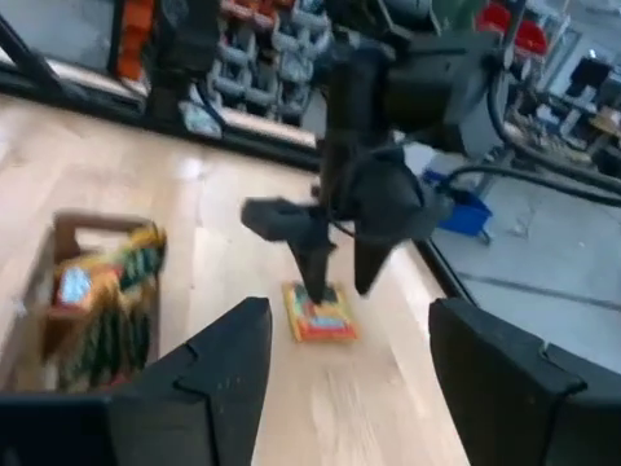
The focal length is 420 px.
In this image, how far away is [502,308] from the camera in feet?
7.33

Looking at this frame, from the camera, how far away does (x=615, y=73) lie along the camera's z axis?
4.74 meters

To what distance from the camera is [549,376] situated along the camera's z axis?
2.47 inches

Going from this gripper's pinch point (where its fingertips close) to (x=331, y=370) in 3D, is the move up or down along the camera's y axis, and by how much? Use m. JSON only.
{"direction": "down", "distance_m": 0.094}

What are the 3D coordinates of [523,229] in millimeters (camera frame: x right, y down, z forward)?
(1767, -26, 3445)

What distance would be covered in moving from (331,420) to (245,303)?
24.1 centimetres

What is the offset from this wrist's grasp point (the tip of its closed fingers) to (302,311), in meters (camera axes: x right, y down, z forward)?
(-0.018, 0.053, 0.273)

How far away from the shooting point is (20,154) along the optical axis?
436mm

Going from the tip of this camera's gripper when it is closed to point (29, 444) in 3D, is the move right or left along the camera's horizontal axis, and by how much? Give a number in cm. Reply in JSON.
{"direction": "left", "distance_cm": 3.5}

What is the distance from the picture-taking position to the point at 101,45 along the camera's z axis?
104.21 inches

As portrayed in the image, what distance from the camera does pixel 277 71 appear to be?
7.046 ft

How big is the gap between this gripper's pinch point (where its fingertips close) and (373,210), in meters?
0.21

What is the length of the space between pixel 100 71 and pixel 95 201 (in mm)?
355

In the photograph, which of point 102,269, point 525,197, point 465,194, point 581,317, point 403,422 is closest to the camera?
point 102,269

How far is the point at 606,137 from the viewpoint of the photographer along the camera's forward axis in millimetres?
5032

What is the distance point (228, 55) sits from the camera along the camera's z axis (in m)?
2.07

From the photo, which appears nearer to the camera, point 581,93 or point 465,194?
point 465,194

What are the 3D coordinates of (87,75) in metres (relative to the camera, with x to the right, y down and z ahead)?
(-0.341, -0.240, 0.630)

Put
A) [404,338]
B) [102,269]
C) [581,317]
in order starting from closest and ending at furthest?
[102,269]
[404,338]
[581,317]

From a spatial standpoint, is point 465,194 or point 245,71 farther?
point 465,194

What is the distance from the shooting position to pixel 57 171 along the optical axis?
43.4 centimetres

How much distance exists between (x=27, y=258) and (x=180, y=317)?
0.425ft

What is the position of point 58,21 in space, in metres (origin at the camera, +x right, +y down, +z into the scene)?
(-1.747, -1.466, 2.856)

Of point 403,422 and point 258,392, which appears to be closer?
point 258,392

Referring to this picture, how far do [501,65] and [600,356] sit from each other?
2.50 m

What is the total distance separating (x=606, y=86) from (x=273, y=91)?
179.58 inches
